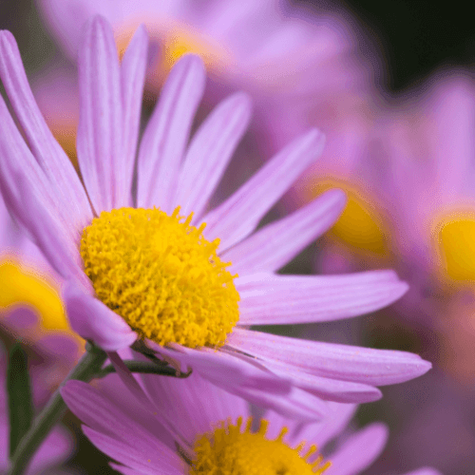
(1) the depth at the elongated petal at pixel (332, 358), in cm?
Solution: It's 9.6 cm away.
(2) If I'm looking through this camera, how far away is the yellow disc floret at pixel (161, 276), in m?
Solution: Estimated at 0.097 m.
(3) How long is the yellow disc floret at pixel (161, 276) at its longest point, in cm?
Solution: 1.6 cm.
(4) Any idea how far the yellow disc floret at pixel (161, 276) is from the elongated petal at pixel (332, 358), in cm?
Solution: Somewhere around 1.7 cm.
